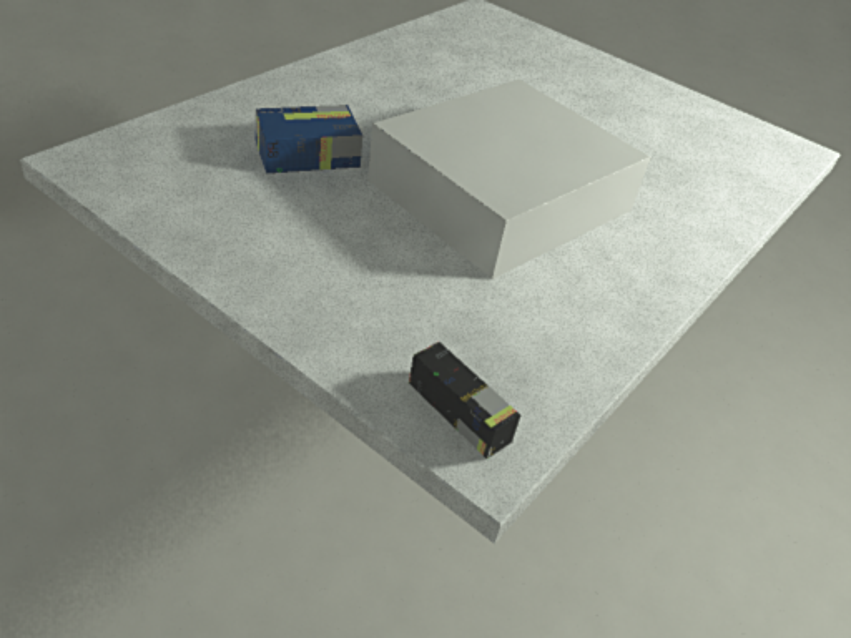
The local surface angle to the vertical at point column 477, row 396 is 90 degrees.
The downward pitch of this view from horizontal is 43 degrees.
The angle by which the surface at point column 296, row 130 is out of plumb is 88 degrees.
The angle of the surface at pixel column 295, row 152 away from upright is 0 degrees.
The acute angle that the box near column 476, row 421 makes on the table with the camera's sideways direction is 49 degrees.
